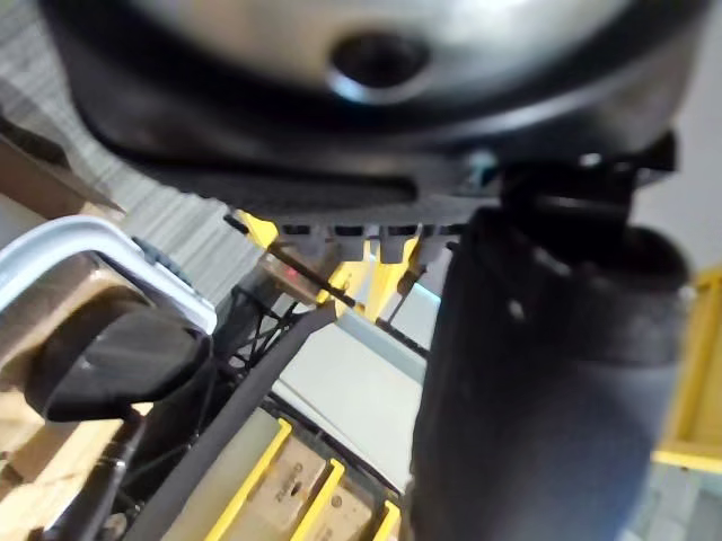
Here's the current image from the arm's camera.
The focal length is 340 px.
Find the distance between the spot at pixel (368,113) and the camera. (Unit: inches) 1.9 in
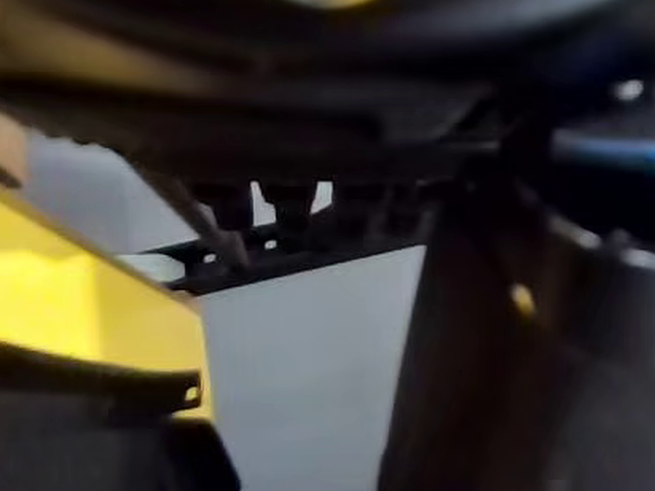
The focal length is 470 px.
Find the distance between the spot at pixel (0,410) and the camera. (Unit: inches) 5.6 in
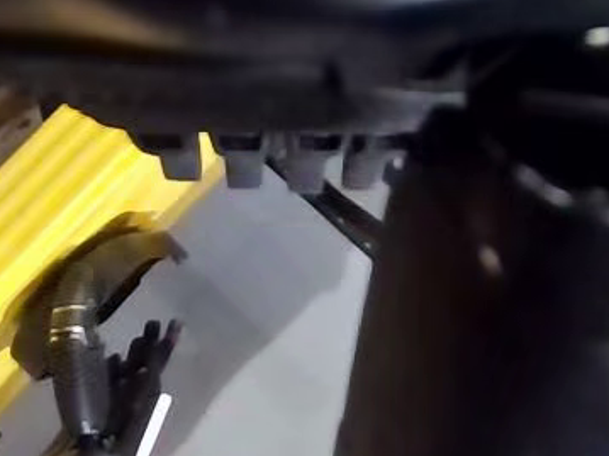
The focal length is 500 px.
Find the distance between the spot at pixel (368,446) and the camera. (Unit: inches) 2.6 in
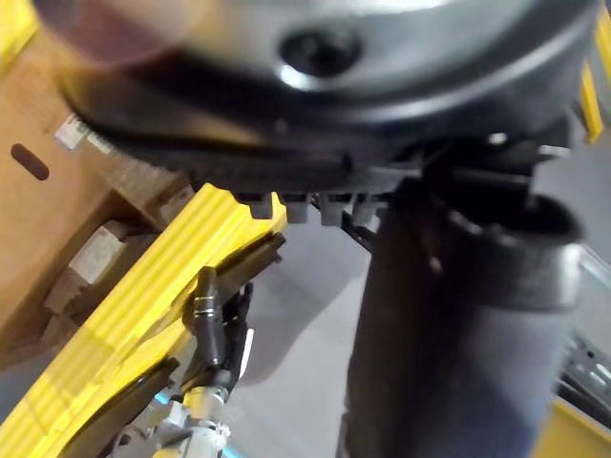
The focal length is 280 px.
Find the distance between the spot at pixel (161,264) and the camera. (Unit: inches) 12.1 in
